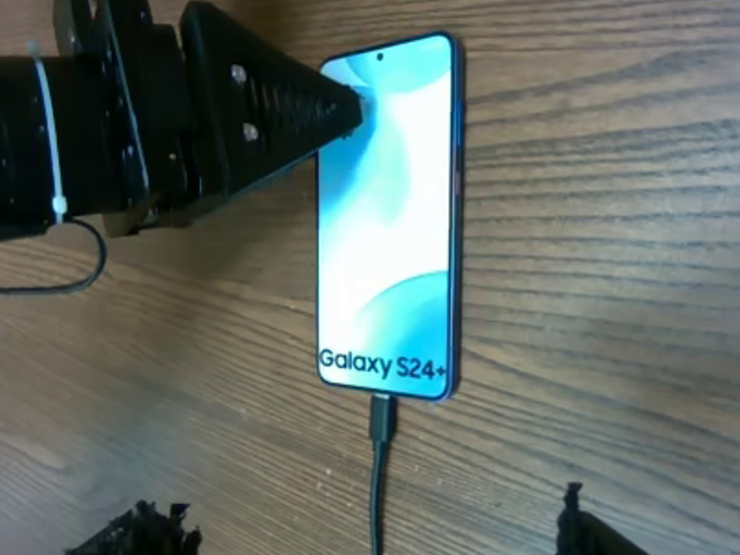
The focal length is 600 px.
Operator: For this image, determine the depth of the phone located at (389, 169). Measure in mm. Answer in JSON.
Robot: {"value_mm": 266}
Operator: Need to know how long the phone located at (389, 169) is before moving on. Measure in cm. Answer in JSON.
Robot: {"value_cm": 15.6}
